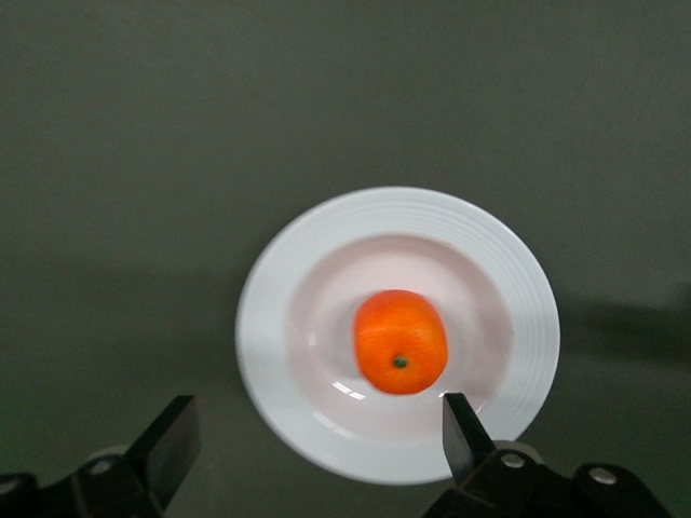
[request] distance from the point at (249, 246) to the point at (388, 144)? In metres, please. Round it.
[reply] 0.12 metres
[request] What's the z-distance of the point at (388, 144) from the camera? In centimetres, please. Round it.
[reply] 28 centimetres
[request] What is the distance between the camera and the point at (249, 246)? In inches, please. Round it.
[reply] 12 inches
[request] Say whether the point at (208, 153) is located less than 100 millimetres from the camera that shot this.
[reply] No
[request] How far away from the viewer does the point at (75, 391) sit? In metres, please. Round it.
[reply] 0.35 metres
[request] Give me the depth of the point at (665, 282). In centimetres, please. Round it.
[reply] 29 centimetres
